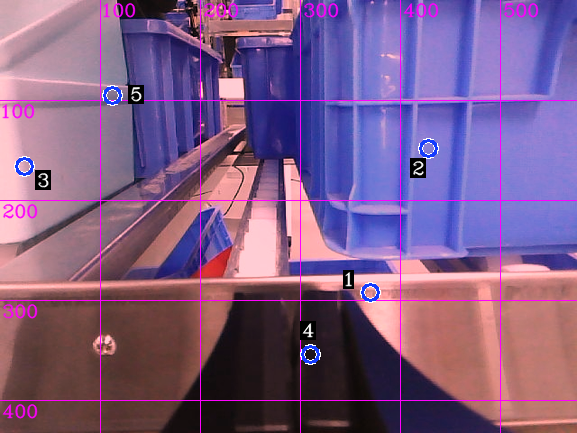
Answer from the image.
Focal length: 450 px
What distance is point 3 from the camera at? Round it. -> Approx. 0.28 m.
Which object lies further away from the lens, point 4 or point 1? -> Point 1.
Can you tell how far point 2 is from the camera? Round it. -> Approx. 0.23 m.
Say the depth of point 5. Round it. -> Approx. 0.41 m.
